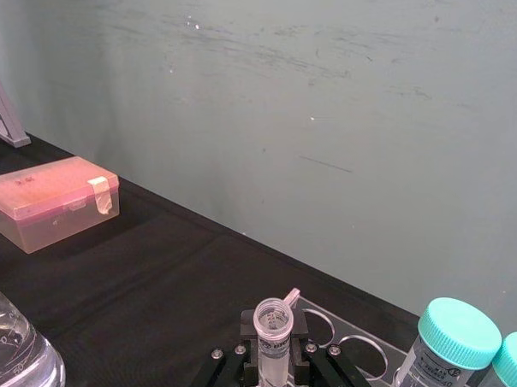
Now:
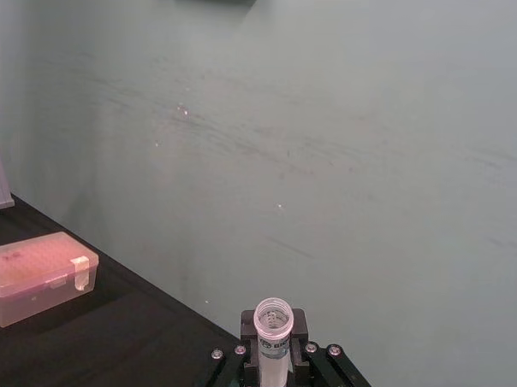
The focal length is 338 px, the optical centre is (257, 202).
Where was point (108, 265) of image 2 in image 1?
[133, 191]
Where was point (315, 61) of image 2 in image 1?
out of view
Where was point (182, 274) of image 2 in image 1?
[216, 207]
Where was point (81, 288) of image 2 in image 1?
[105, 212]
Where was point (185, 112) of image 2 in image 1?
[196, 26]
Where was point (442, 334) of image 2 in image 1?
[508, 240]
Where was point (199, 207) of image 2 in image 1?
[225, 133]
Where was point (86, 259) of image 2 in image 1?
[105, 179]
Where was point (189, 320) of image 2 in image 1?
[225, 238]
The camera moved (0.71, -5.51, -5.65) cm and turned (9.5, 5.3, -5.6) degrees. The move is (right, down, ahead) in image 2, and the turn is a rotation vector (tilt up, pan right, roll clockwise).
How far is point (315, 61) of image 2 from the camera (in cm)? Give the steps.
Match in image 1: out of view, so can't triangulate
Depth ≈ 67.2 cm
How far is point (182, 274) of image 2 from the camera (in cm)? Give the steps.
Match in image 1: (216, 207)
Lens distortion: small
Without the rotation = (216, 207) rotated by (-9.5, -5.3, 5.6) degrees = (180, 258)
Parallax in y = 258 − 274 = -16 px
Pixels from centre = 258 − 202 = 56 px
Depth = (focal length × move down − pixels from centre × move ahead) ÷ parallax = (338 × (-5.51) − 56 × (-5.65)) ÷ (-16) = (-1862.38 − (-316.4)) ÷ (-16) = -1545.98 ÷ (-16) = 96.6 cm
